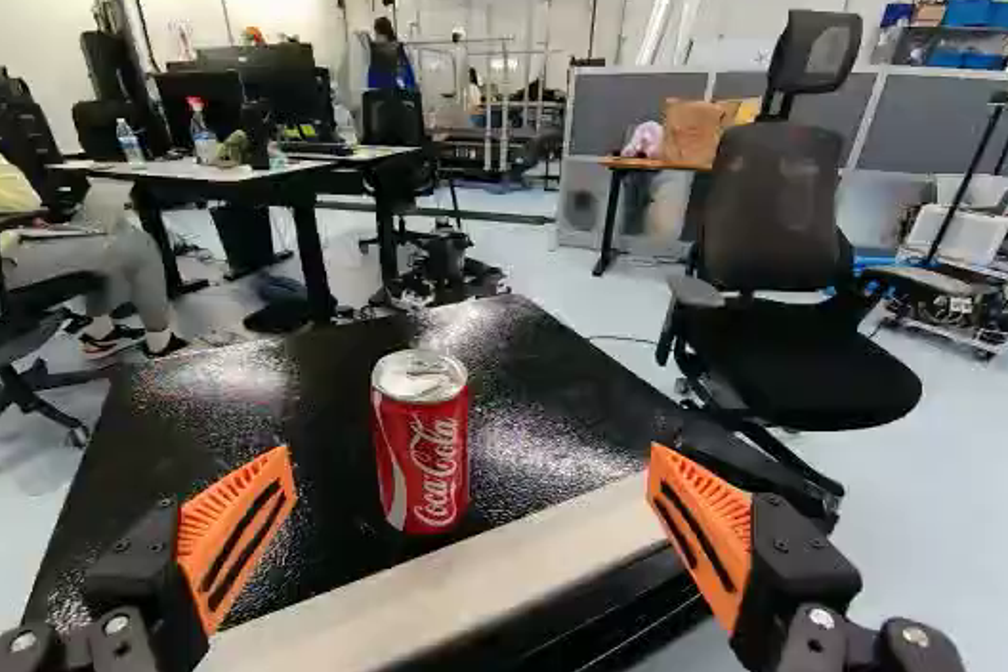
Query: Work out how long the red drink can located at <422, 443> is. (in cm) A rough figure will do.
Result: 12
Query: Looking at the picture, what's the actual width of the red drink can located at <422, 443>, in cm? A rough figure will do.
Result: 6
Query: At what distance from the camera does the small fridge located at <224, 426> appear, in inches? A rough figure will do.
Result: 15
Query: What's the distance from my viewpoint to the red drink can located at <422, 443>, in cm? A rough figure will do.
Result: 26
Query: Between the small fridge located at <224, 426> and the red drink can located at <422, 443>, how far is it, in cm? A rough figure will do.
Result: 21
